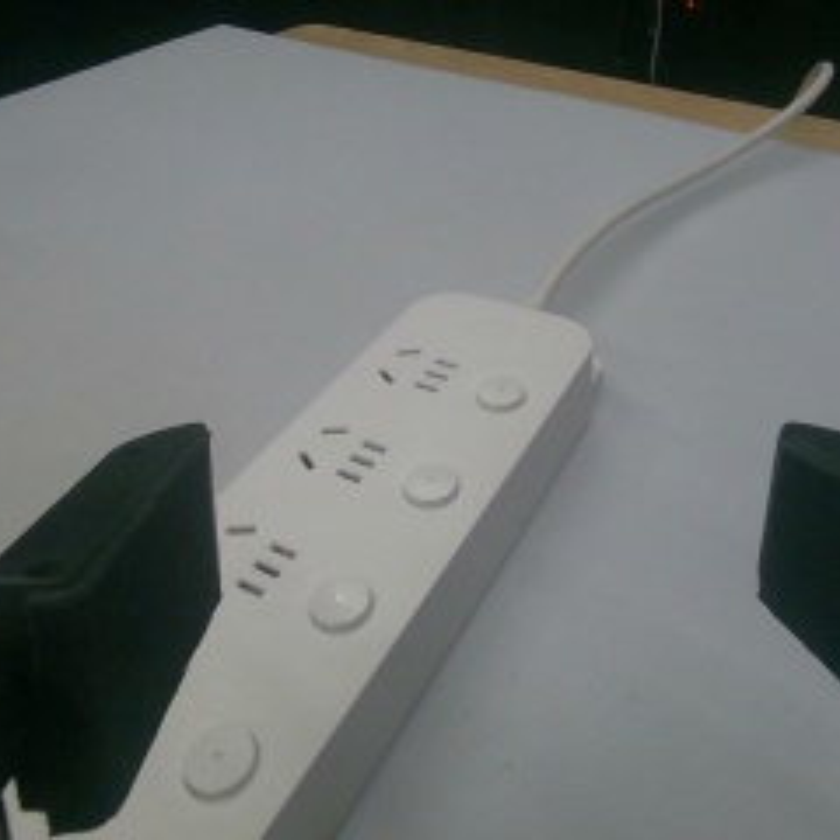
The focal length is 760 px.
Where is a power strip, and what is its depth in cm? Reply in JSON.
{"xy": [376, 512], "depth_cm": 19.7}
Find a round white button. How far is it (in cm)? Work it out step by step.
Position in the image: (222, 754)
Opposite edges: (199, 738), (244, 783)
Apparent size = sqrt((244 - 199)**2 + (783 - 738)**2) = 64 px
Actual size ~ 1.3 cm
Depth = focal length * actual size / apparent size = 760 * 1.3 / 64 = 15.4 cm
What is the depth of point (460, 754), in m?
0.179
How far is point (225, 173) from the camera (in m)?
0.454
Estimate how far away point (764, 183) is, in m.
0.394
